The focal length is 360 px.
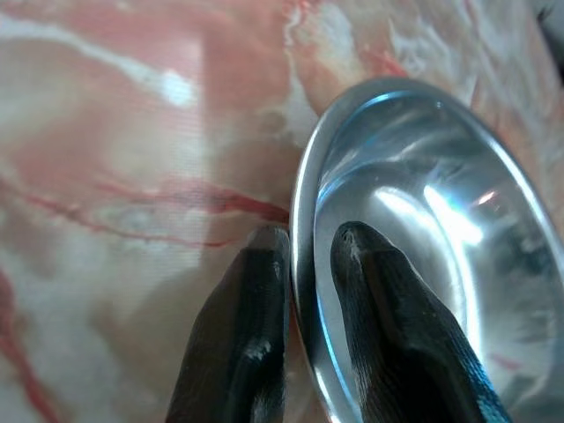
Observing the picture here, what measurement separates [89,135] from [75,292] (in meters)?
0.050

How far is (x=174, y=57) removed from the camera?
14.1cm

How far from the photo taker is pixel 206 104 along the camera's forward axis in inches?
5.63

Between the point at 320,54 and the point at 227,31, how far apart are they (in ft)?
0.179

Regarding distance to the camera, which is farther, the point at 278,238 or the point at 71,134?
the point at 71,134

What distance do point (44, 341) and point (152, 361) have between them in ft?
0.094

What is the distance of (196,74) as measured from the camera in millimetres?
144

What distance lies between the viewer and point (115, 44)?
0.129 metres

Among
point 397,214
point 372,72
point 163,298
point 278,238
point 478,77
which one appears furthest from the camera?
point 478,77

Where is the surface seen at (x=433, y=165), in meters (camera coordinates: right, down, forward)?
(0.074, -0.024, 0.181)

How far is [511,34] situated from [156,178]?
1.447 ft

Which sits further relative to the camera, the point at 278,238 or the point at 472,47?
the point at 472,47

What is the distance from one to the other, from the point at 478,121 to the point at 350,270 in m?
0.131

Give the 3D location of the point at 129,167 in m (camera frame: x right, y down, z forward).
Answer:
(-0.052, -0.015, 0.119)

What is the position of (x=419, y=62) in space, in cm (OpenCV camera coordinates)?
(9.6, -10.9, 25.6)

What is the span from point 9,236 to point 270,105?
109mm

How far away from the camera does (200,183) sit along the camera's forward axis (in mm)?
131

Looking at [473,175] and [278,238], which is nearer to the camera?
[278,238]

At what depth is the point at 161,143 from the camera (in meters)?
0.128

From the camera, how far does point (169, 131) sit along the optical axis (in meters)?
0.130

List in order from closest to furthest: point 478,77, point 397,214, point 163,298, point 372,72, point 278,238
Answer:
1. point 278,238
2. point 163,298
3. point 397,214
4. point 372,72
5. point 478,77

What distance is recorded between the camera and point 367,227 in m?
0.091

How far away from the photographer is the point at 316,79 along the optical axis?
0.603 feet
